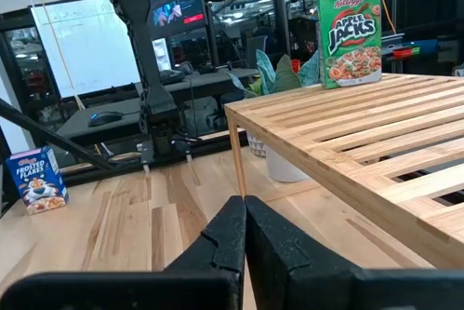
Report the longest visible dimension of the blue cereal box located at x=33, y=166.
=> 0.126 metres
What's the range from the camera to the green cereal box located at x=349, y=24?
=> 0.389 metres
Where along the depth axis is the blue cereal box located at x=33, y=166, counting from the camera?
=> 0.584 metres
